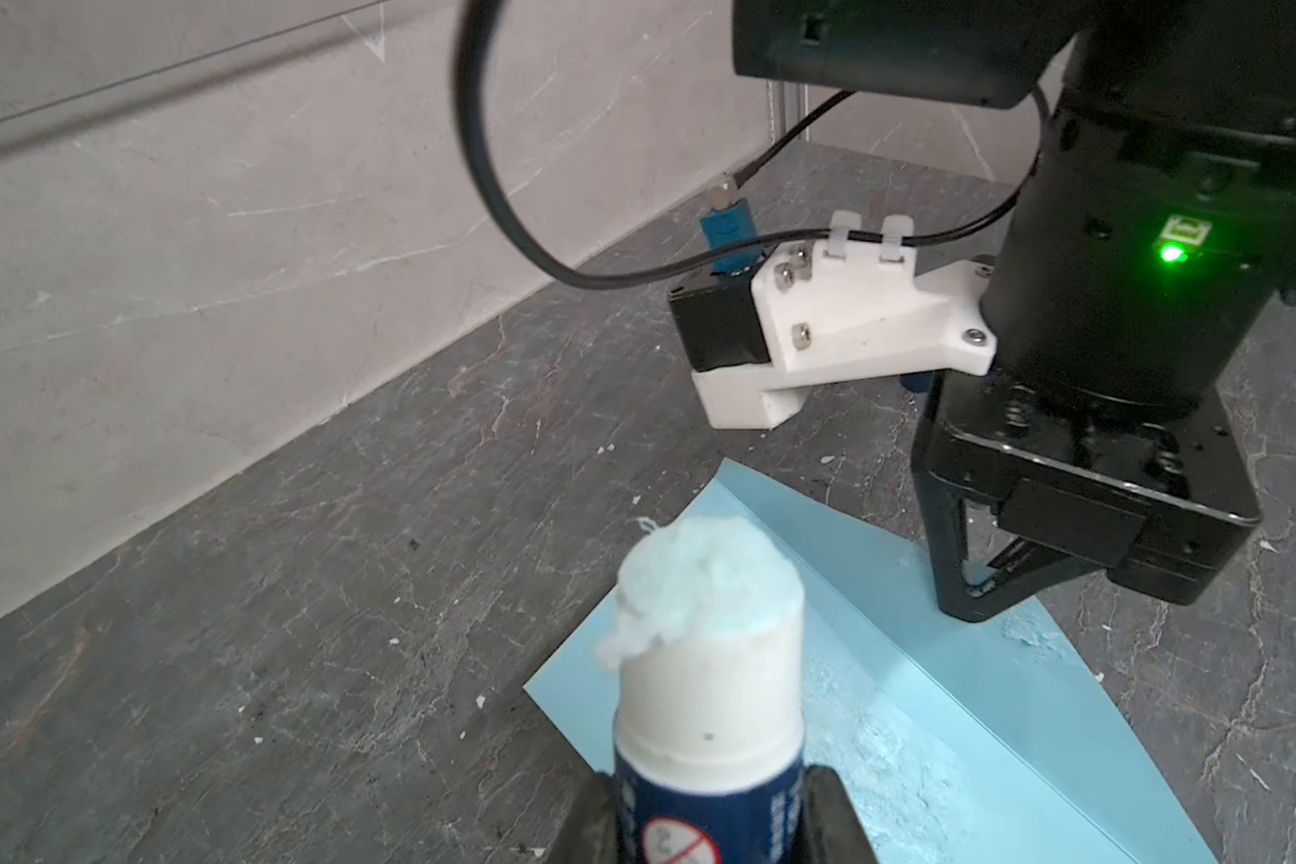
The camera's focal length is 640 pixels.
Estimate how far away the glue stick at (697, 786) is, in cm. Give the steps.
Physical span ≈ 2.1 cm
Edges: (617, 787), (800, 786)
Span in the image = √((800 − 617)² + (787 − 786)²) = 183 px
Distance from the camera = focal length × physical span / span in the image = 640 × 2.1 / 183 = 7.3 cm
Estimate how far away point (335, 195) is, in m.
0.48
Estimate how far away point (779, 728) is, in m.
0.07
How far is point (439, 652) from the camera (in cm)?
34.7
